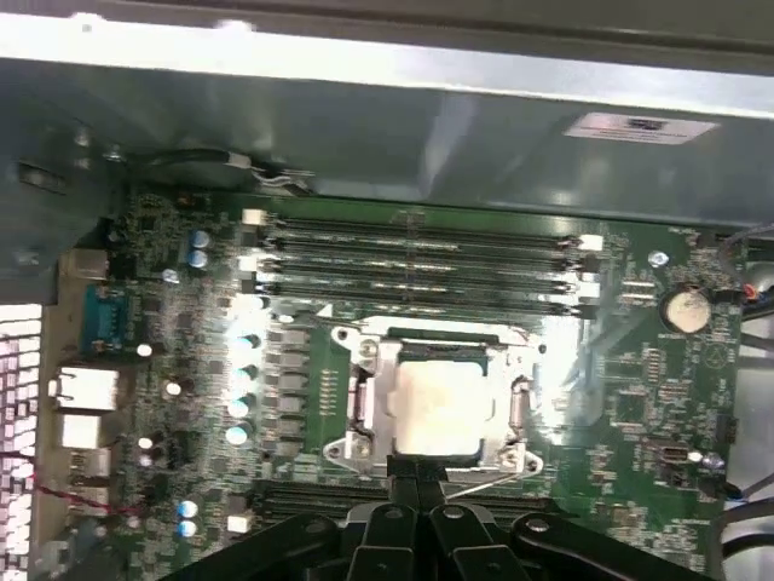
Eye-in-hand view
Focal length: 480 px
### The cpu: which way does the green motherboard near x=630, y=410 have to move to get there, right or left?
left

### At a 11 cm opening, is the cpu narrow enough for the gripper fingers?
yep

